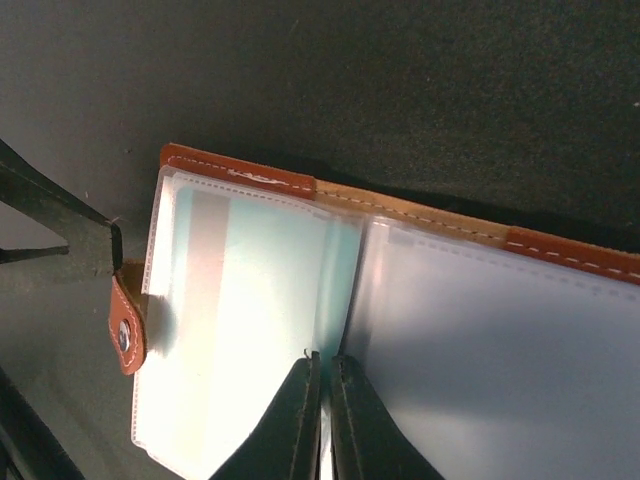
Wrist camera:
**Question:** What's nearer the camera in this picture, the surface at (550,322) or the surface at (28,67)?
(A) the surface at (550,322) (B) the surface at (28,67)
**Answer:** A

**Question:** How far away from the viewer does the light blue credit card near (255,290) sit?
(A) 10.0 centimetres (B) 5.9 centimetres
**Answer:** A

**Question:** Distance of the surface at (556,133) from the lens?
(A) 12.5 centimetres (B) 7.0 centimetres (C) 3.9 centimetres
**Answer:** B

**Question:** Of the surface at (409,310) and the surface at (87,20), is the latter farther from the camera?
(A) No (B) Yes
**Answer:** B

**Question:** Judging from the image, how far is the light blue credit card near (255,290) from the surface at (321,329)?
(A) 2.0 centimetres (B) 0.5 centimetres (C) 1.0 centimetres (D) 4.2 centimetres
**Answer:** A

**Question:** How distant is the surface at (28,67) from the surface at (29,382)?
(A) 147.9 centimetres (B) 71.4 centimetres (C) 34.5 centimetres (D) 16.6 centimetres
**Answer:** D

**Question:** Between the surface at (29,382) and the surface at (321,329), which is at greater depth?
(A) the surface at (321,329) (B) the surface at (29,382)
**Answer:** B

